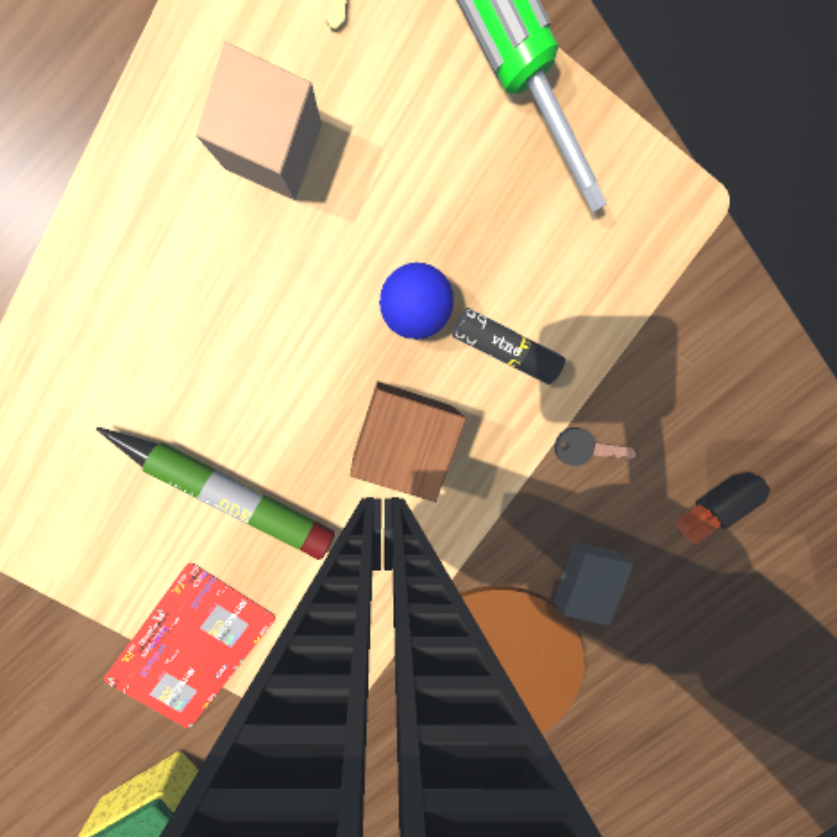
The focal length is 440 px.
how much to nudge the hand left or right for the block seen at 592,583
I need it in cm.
10.4 centimeters to the right

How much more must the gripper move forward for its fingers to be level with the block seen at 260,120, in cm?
approx. 6.5 centimeters

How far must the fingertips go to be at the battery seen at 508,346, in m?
approx. 0.100 meters

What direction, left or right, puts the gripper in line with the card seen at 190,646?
left

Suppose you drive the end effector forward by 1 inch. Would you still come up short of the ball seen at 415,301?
yes

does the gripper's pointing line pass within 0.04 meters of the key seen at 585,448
no

